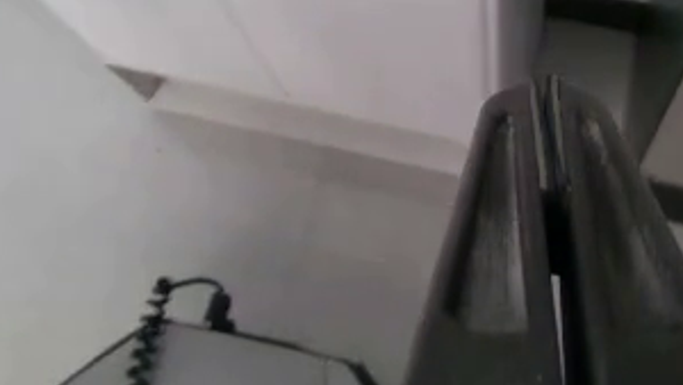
> Determine whether the spot at pixel (681,110) or the spot at pixel (465,349) is closer to the camera. Format: JSON
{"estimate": "spot at pixel (465,349)"}
> Is it the case that the spot at pixel (670,310) lies farther from the camera than the spot at pixel (524,130)? Format: JSON
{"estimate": false}
> Give me the range from the camera to the spot at pixel (552,365). I need it in centimetres. Format: JSON
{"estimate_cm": 7.8}
> The spot at pixel (467,256) is how far from the camera? I need it in centimetres. Format: JSON
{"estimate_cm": 9.3}
> dist the spot at pixel (670,310) to the spot at pixel (524,130)? I need it in centimetres. Format: JSON
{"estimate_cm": 4.0}
